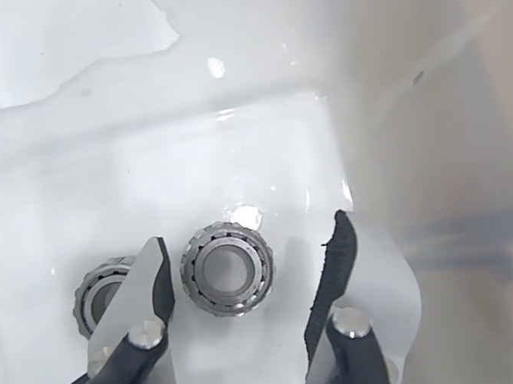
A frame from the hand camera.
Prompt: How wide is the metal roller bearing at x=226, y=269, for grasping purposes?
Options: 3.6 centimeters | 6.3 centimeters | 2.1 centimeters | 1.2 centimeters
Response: 3.6 centimeters

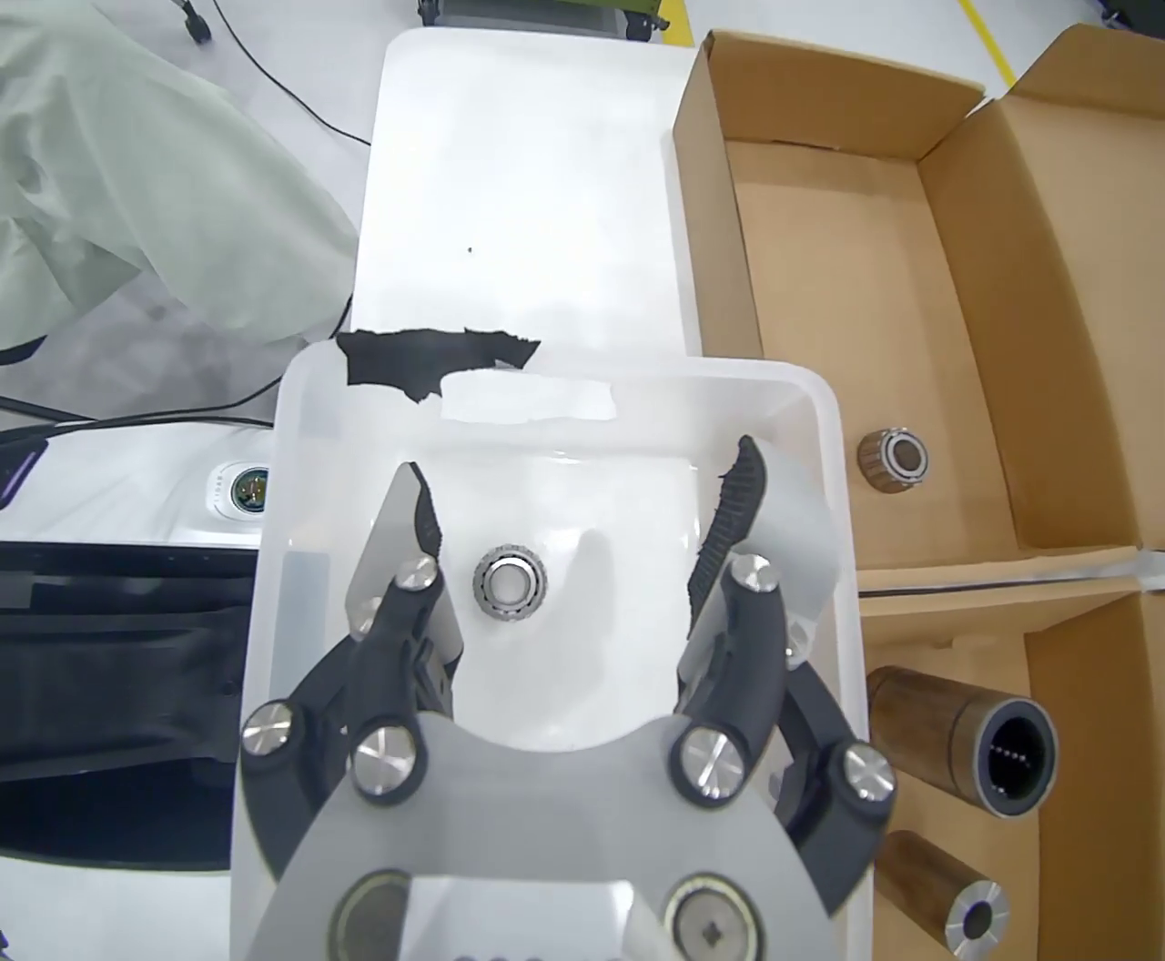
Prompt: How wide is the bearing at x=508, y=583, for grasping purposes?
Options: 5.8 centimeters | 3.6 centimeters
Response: 3.6 centimeters

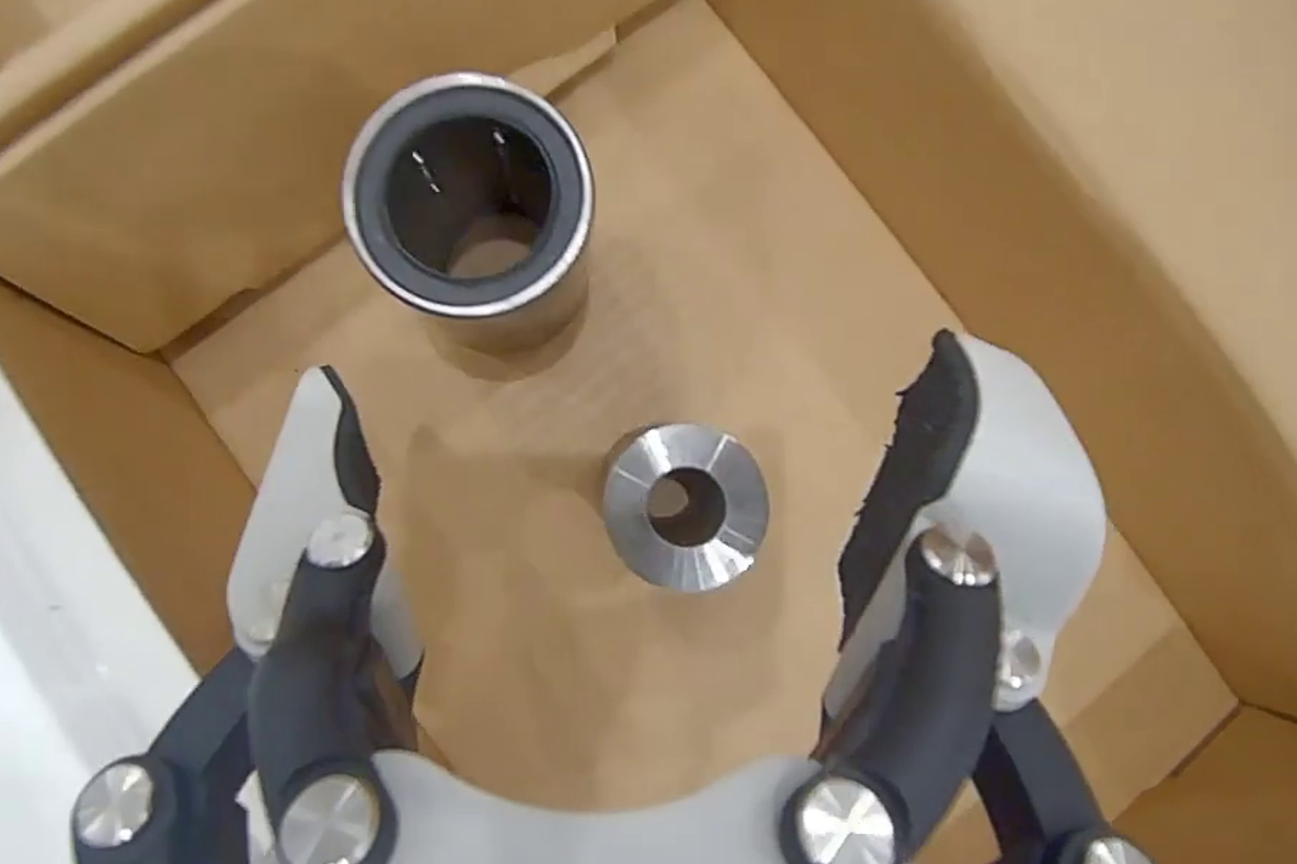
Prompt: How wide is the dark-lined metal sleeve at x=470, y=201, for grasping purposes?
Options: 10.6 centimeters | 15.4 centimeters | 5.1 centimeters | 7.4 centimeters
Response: 5.1 centimeters

